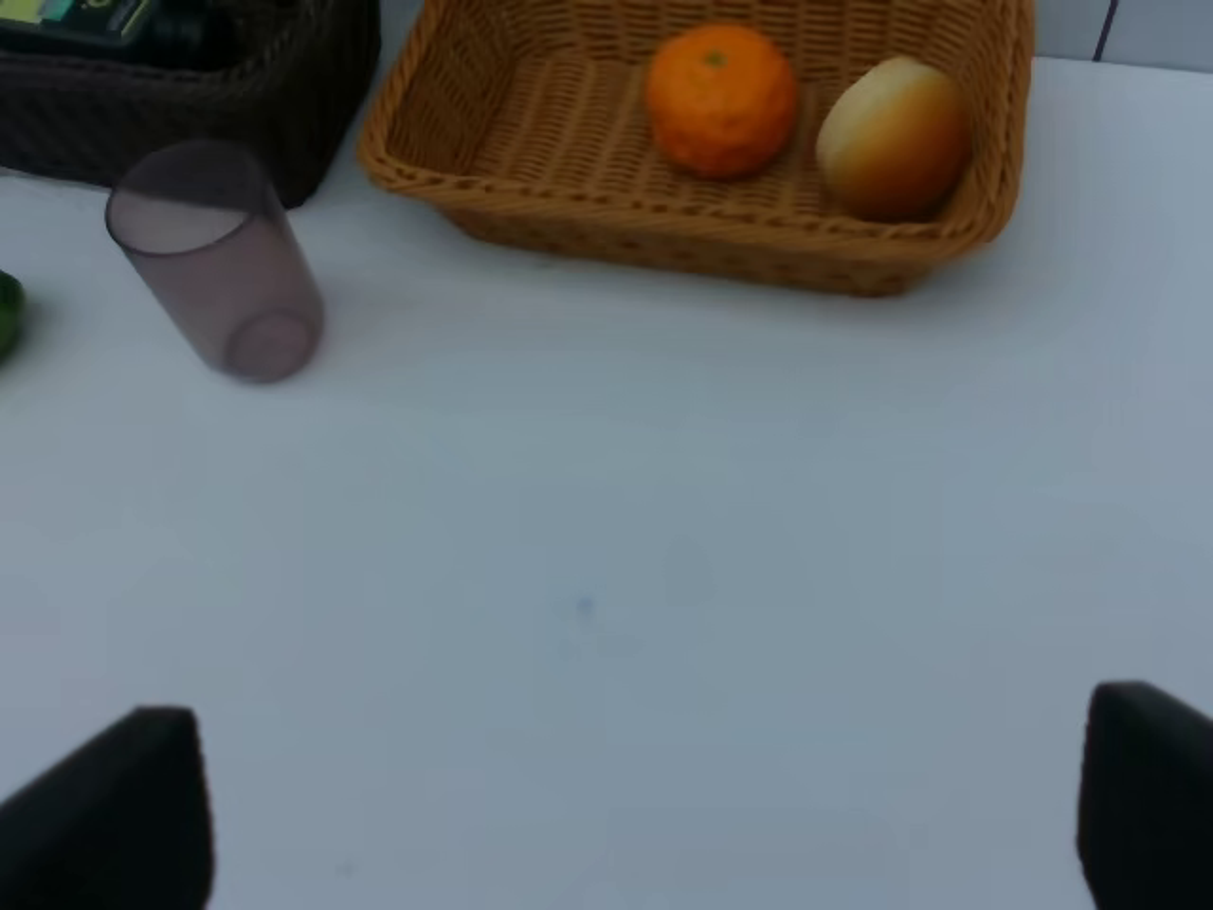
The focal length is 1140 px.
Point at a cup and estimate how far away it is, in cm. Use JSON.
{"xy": [213, 262], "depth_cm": 47.3}
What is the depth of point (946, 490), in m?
0.49
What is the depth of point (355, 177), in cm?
62.7
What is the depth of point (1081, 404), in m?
0.51
